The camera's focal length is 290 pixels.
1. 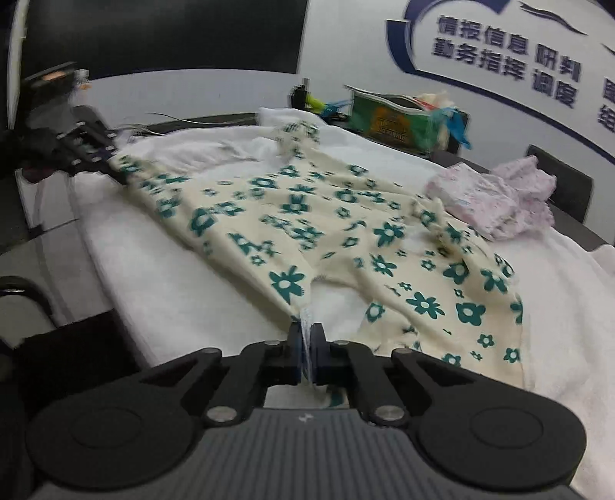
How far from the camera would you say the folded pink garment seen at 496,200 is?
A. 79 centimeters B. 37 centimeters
B
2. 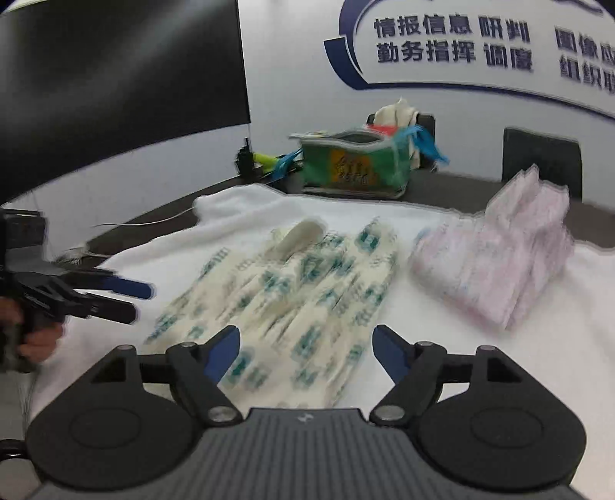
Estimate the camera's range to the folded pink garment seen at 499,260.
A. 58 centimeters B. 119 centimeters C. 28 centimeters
C
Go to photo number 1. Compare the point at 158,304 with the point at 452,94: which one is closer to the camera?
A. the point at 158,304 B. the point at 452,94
A
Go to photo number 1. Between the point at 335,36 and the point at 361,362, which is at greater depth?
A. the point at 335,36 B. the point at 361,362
A
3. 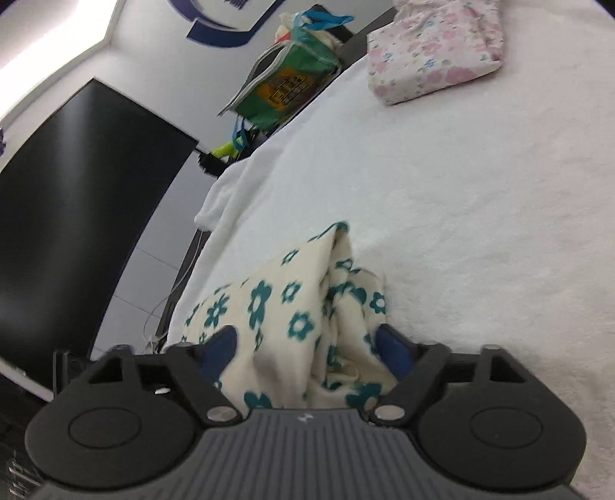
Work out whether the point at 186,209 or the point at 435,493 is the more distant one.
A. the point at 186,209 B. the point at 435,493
A
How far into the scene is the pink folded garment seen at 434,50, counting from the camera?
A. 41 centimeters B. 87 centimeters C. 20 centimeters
C
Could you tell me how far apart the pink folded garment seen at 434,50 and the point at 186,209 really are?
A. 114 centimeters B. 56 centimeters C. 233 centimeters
C
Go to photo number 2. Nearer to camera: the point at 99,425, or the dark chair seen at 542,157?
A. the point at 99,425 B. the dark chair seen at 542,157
A
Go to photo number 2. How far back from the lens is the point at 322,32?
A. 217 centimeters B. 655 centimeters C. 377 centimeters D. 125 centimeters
A
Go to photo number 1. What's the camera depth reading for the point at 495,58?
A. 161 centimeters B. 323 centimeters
A
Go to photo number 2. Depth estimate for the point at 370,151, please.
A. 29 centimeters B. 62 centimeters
B
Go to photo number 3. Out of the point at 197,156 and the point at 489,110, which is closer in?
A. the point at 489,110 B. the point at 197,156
A
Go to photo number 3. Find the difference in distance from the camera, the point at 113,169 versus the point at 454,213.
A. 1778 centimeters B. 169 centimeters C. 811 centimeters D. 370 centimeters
B
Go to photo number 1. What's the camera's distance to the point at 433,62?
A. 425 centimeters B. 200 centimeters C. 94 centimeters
B
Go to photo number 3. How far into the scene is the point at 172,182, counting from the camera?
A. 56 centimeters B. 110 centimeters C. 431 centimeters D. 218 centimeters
D
